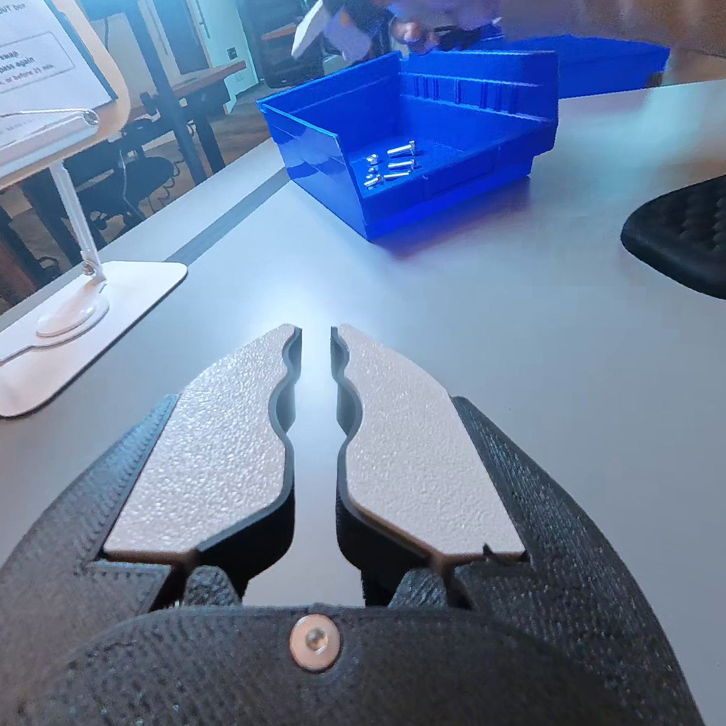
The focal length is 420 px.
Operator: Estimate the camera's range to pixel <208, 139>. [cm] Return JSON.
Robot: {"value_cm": 225.4}
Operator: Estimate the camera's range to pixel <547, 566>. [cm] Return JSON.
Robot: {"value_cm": 6.6}
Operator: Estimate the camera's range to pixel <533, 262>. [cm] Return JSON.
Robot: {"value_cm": 33.9}
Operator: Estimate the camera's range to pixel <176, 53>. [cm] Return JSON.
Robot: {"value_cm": 422.5}
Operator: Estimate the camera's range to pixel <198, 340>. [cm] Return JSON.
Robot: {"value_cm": 34.2}
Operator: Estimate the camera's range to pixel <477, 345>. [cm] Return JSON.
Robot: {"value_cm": 28.3}
